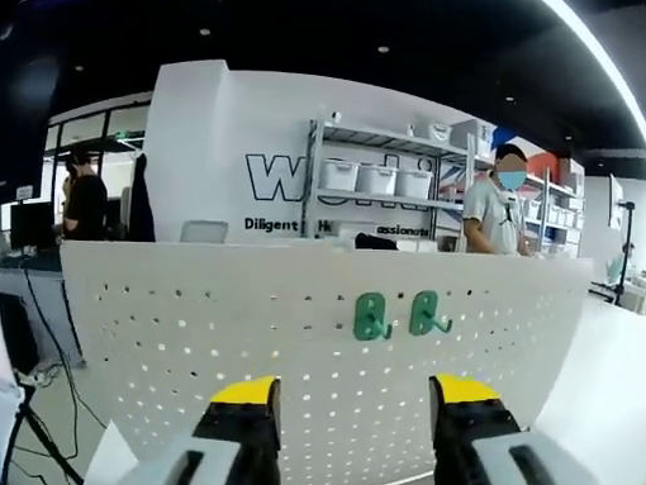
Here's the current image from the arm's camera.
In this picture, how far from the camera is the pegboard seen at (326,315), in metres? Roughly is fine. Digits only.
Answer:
0.21
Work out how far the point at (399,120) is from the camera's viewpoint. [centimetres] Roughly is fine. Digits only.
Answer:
275
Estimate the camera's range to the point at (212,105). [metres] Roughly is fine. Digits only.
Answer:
2.23
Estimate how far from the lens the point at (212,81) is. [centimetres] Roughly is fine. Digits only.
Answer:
218
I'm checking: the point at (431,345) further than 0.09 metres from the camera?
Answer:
Yep
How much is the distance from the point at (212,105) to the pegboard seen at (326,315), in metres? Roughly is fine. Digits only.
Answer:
2.70
